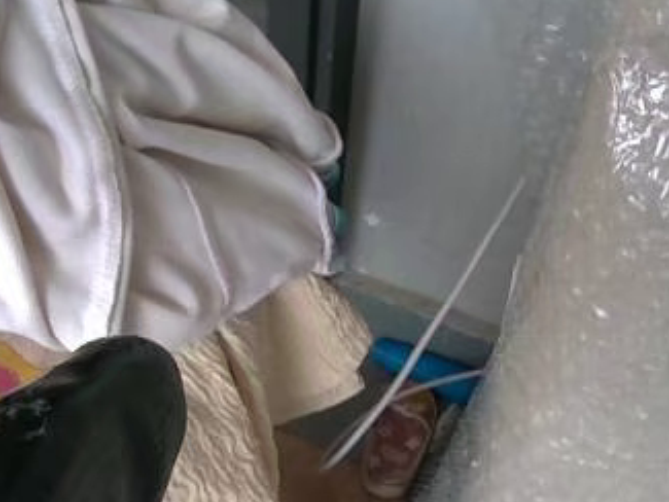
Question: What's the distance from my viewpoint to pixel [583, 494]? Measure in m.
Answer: Around 0.294 m.

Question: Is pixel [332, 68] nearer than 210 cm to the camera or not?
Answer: yep

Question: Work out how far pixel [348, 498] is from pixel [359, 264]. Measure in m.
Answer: roughly 0.292 m

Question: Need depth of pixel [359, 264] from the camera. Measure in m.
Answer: About 1.057 m.

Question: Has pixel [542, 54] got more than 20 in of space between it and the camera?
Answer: nope

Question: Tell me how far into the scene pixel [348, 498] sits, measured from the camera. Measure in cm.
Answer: Looks like 93.1 cm.

